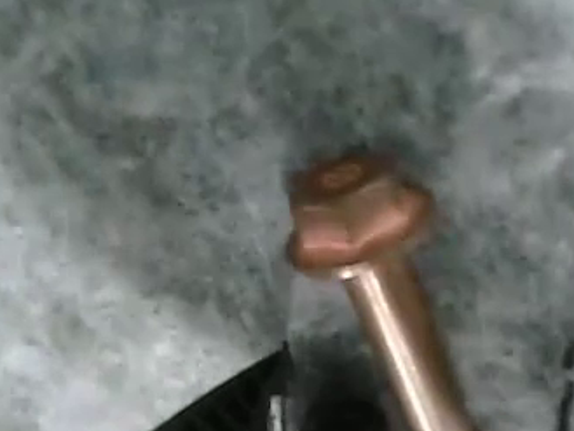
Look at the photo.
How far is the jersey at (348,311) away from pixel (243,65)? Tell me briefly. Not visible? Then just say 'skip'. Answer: skip
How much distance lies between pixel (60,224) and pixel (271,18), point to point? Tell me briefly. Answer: Best guess: 4.1 cm.
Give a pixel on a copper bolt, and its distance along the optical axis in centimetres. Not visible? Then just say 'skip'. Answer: (389,342), 10.7 cm
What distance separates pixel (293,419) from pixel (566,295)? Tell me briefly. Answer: Roughly 4.4 cm.
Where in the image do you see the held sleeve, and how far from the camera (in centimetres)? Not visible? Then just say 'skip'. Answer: skip
